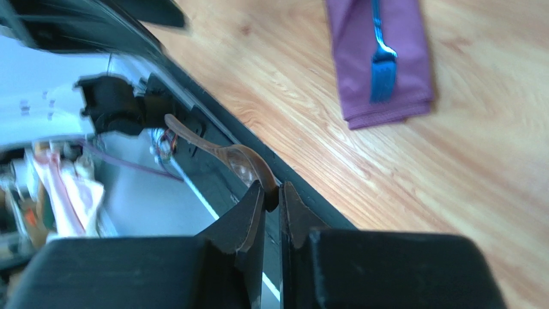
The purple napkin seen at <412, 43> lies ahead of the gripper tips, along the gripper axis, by 153 mm.
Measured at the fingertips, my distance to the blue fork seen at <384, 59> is 189 mm.
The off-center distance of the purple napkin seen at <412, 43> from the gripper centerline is 129 mm right.
